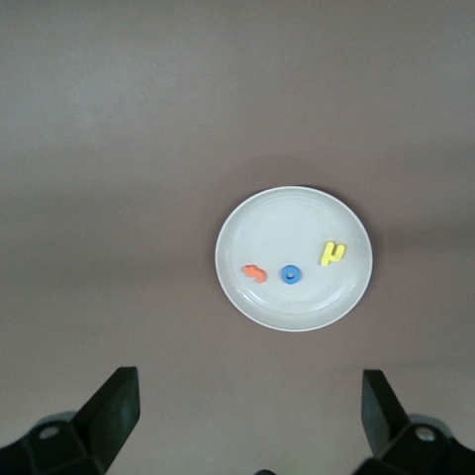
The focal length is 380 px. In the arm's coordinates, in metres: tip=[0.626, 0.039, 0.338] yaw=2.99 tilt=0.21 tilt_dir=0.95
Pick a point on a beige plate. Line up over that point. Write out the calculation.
Beige plate: pixel (287, 213)
Spot straight below the gripper: (293, 207)
Offset right in the image ≈ -0.008 m
Offset up in the image ≈ -0.007 m
Image right, in the arm's axes = (cos(yaw), sin(yaw)) = (cos(2.99), sin(2.99)) = (-0.989, 0.151)
Image up, in the arm's axes = (-sin(yaw), cos(yaw)) = (-0.151, -0.989)
Move = offset right · image right + offset up · image up = -0.008 · (-0.989, 0.151) + (-0.007) · (-0.151, -0.989) = (0.009, 0.006) m
New position = tip + move = (0.626, 0.039) + (0.009, 0.006) = (0.635, 0.045) m
Length of the move = √(0.009² + 0.006²) = 0.011 m
Lined up already (within 0.02 m)? 0.011 < 0.02, so yes
